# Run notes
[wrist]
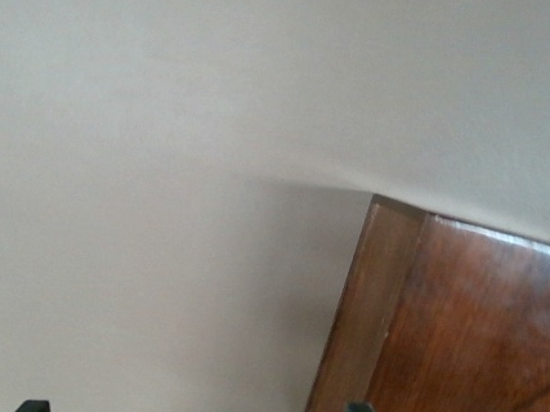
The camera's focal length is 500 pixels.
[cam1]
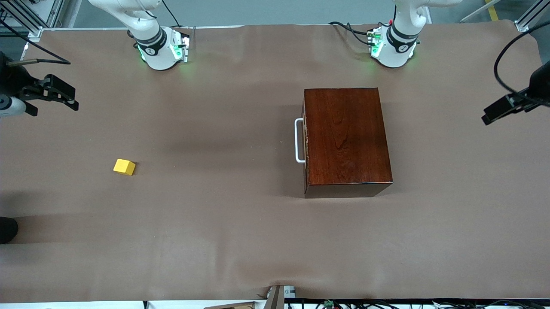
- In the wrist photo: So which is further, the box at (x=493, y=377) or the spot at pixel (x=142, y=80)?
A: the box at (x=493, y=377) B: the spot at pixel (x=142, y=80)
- B
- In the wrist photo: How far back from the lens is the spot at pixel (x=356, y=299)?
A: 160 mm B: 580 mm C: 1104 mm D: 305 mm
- B
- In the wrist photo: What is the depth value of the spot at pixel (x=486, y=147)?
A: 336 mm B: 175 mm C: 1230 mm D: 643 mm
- D
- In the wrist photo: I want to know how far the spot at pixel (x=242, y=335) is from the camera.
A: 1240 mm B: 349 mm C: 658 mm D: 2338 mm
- C
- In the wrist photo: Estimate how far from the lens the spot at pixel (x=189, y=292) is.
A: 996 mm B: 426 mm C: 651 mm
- C
